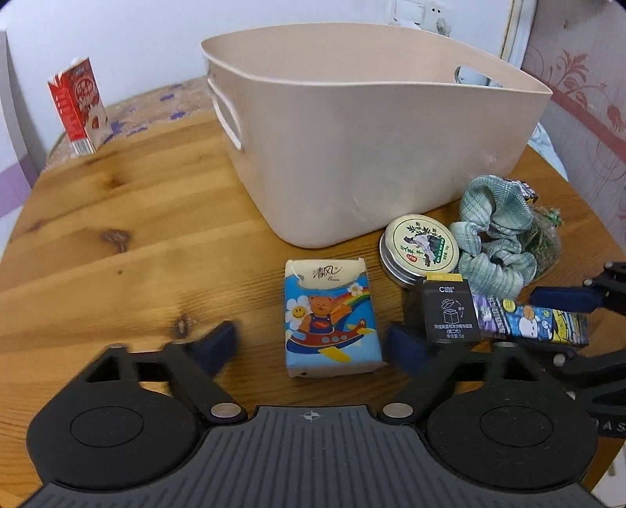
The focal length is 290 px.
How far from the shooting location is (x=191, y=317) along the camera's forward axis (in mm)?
169

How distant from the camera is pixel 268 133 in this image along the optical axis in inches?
4.84

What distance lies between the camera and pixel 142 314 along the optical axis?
0.550 ft

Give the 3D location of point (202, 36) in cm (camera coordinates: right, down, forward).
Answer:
(-20.1, -40.4, 39.4)

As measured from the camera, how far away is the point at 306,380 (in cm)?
14.8

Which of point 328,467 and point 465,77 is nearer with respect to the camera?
point 328,467

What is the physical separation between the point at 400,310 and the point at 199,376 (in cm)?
13.2

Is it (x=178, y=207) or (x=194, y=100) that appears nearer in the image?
(x=178, y=207)

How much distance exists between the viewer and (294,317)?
146 mm

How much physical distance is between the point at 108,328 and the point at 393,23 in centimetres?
69.7

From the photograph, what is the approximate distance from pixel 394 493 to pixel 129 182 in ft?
1.046

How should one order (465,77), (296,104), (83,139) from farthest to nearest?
(465,77) → (83,139) → (296,104)

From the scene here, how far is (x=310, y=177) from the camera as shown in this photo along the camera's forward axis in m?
0.138

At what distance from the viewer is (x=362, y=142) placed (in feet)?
0.408

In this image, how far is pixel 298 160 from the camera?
0.426ft

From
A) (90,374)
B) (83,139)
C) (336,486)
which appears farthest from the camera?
(83,139)

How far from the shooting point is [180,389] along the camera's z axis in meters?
0.070

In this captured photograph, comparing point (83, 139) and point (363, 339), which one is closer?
point (363, 339)

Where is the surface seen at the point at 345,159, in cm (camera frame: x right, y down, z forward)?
(1.6, -4.6, 13.1)

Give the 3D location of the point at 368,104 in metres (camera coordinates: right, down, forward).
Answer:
(0.023, -0.062, 0.106)

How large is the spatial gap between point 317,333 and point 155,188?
0.210 meters

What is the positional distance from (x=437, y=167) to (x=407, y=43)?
24.2cm

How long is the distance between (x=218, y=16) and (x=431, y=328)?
1.884 feet
